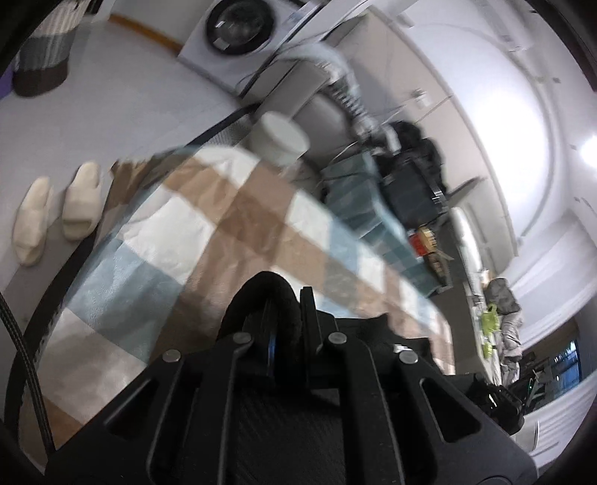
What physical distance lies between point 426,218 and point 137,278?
3.762 feet

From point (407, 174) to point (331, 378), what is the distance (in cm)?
109.2

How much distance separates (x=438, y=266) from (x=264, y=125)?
1.18 metres

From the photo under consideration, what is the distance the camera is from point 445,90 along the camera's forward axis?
1635mm

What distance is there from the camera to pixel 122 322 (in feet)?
0.35

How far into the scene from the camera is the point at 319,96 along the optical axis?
4.360ft

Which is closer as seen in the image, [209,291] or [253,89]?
[209,291]

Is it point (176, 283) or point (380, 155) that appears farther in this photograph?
point (380, 155)

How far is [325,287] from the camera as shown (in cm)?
25.5

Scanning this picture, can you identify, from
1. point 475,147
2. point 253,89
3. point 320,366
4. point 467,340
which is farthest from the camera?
point 475,147

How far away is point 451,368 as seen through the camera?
0.41 m

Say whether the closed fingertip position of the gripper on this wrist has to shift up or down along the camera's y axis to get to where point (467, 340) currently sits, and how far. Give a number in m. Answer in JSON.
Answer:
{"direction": "down", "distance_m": 0.406}

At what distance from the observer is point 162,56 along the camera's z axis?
1209 mm

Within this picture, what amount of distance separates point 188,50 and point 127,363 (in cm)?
202.3

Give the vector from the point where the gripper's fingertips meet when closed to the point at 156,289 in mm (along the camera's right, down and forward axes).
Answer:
(-90, 2, 3)

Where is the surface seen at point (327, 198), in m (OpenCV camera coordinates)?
(0.216, -0.213, 1.323)

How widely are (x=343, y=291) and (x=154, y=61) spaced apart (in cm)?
196.8

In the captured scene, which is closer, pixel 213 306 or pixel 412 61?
pixel 213 306

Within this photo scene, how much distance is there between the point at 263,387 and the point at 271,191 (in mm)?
222

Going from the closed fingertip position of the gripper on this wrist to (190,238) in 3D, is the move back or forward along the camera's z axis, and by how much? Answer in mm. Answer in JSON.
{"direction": "forward", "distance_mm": 33}

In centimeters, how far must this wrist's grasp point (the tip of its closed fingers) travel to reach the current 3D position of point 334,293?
14.3

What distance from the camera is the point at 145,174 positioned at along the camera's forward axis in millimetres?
212

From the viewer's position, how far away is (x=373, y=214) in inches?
35.18

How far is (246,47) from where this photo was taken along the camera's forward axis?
117.8 centimetres

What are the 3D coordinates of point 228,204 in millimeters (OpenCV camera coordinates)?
(-58, -28, 207)

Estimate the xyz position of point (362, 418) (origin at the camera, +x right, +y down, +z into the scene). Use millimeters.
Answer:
(18, 46, 42)

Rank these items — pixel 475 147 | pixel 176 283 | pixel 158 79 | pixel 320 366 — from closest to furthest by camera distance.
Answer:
1. pixel 320 366
2. pixel 176 283
3. pixel 158 79
4. pixel 475 147
